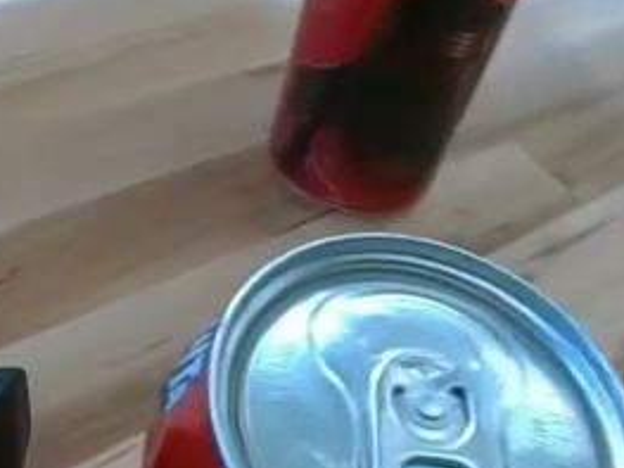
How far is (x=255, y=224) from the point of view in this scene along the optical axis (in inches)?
11.08

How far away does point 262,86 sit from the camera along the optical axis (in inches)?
13.40

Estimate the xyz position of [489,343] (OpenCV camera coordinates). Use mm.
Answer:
(22, 14, 99)

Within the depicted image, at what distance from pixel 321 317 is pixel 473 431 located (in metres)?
0.02

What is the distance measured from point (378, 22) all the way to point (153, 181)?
102mm

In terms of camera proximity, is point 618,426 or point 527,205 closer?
point 618,426

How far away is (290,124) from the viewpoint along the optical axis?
0.923 ft

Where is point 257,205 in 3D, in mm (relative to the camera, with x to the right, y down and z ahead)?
(-21, -10, 289)

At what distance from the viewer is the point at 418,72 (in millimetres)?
247

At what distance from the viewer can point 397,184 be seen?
0.931 feet

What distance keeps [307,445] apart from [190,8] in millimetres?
321

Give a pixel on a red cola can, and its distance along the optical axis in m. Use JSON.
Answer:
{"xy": [404, 15], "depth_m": 0.232}

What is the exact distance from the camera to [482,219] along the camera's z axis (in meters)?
0.31

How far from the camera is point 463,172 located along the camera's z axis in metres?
0.33

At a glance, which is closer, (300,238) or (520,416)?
(520,416)

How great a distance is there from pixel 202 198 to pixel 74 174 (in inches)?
1.87

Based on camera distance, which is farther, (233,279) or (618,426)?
(233,279)

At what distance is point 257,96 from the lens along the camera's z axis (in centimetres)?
33.4
